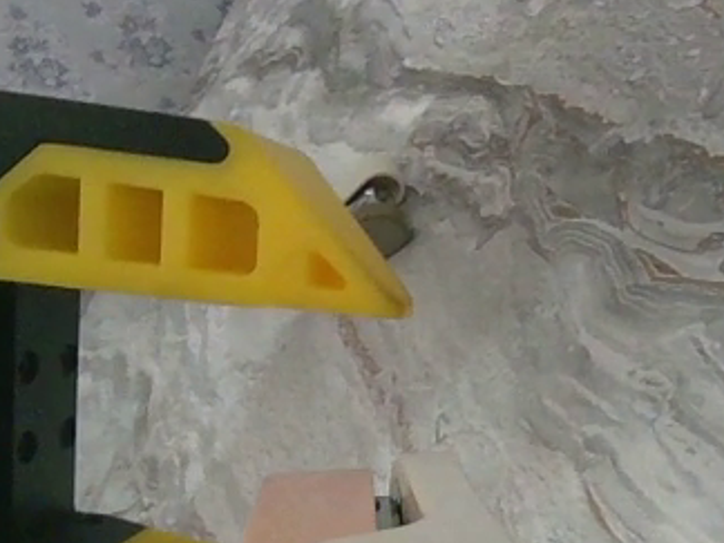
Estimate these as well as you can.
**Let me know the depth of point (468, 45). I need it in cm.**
about 42.2 cm

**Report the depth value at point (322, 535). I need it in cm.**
about 9.0 cm

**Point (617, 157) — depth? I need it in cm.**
about 31.8 cm

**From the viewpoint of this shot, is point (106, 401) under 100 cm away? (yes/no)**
yes

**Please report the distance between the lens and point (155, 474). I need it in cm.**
about 48.3 cm

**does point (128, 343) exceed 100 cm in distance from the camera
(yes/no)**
no

